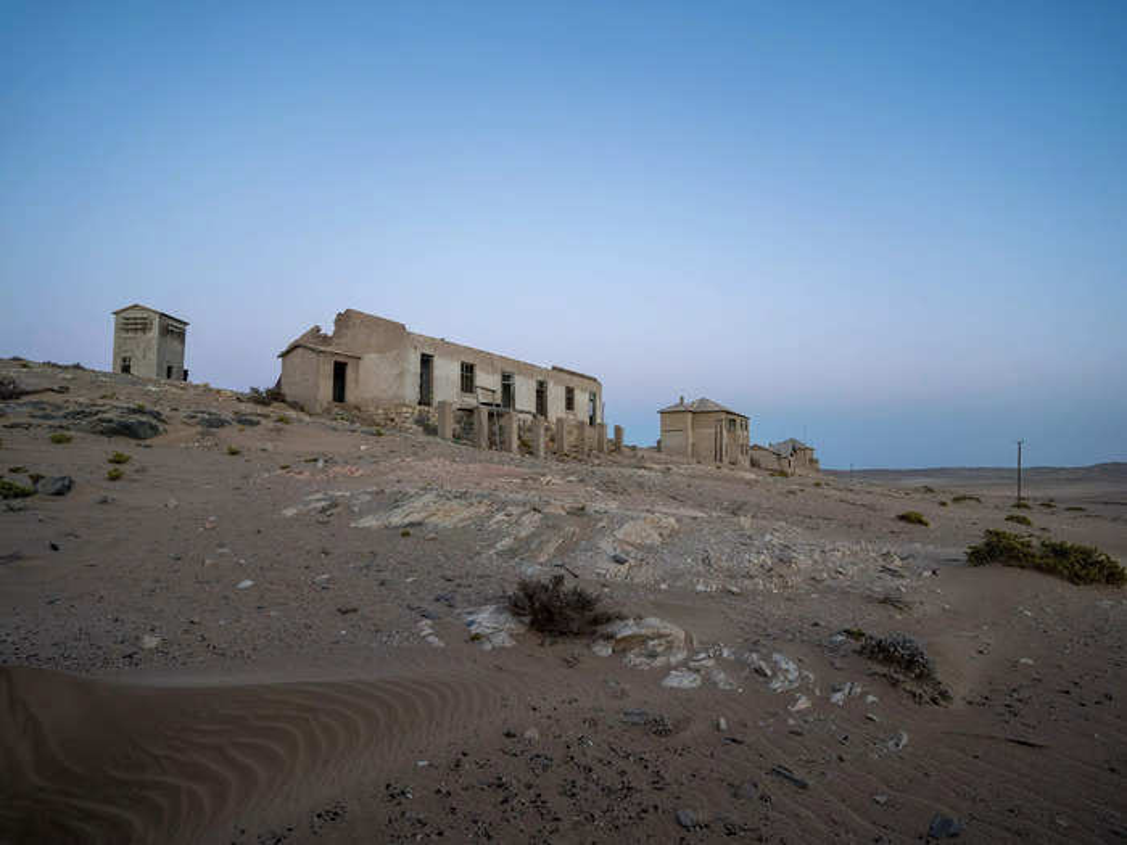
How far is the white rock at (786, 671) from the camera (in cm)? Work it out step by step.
Endpoints: (782, 653), (782, 691)
Physical size ≈ 32.5 cm
Apparent size = 691 - 653 = 38 px
Focal length ≈ 580 px
Distance = focal length × physical size / apparent size = 580 × 32.5 / 38 = 496.1 cm
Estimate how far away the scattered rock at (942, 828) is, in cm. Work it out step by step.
Endpoints: (928, 828), (962, 828)
Physical size ≈ 18.3 cm
Apparent size = 962 - 928 = 34 px
Distance = focal length × physical size / apparent size = 580 × 18.3 / 34 = 312.2 cm
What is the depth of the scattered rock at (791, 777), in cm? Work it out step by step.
Endpoints: (771, 767), (808, 787)
Physical size ≈ 25.8 cm
Apparent size = √((808 - 771)² + (787 - 767)²) = 42 px
Distance = focal length × physical size / apparent size = 580 × 25.8 / 42 = 356.3 cm
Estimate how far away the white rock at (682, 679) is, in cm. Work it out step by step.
Endpoints: (661, 681), (702, 681)
Physical size ≈ 34.5 cm
Apparent size = 702 - 661 = 41 px
Distance = focal length × physical size / apparent size = 580 × 34.5 / 41 = 488.0 cm
